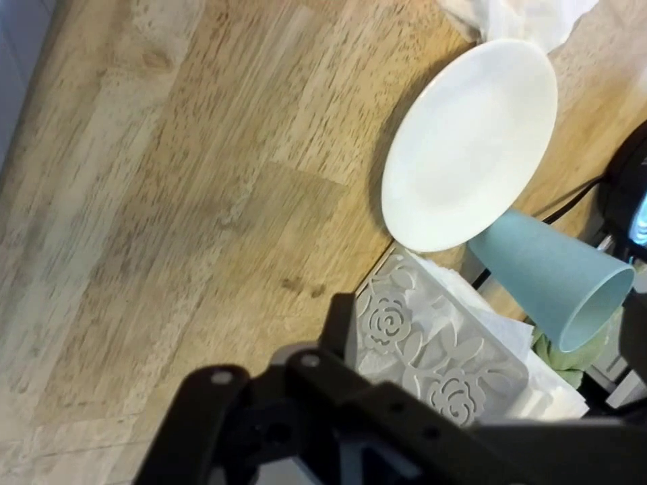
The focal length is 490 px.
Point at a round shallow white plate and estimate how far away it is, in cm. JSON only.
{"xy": [467, 149], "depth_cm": 38.1}
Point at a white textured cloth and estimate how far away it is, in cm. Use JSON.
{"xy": [536, 21], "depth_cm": 34.8}
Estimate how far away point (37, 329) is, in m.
0.246
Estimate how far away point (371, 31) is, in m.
0.276
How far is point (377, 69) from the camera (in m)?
0.293
